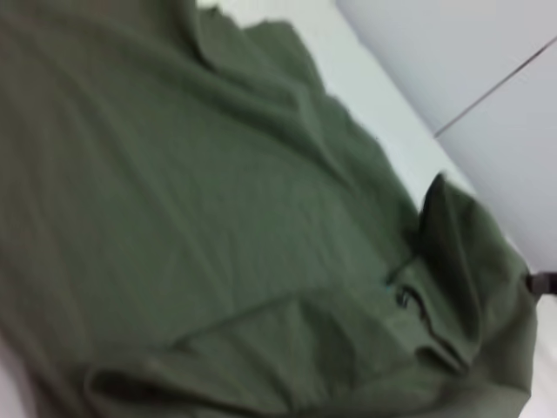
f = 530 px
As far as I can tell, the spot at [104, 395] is 8.4 inches from the camera.
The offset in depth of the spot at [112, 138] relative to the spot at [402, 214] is -8.7 inches.
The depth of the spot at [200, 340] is 10.3 inches.
